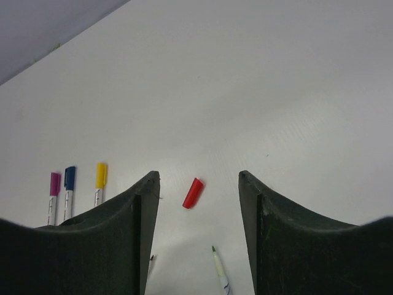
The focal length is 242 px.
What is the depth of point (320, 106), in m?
0.30
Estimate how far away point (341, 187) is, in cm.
27.0
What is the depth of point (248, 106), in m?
0.33
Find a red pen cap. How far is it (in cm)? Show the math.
Position in the image: (192, 193)
Endpoints: (187, 208), (201, 179)
Span in pixels = √((201 − 187)² + (208 − 179)²) = 32 px
True span ≈ 4.2 cm
Distance from the camera = focal length × true span ÷ span in pixels = 242 × 4.2 ÷ 32 = 31.8 cm
